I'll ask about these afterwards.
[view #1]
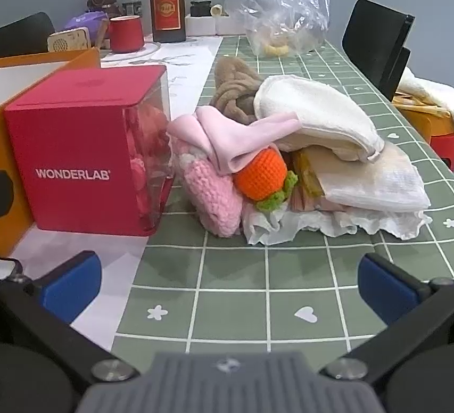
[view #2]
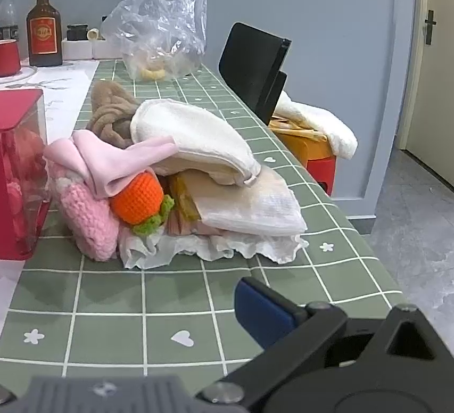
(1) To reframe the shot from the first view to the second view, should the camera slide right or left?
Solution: right
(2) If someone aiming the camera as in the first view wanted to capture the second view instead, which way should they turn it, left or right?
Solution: right
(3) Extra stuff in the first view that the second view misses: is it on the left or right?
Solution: left
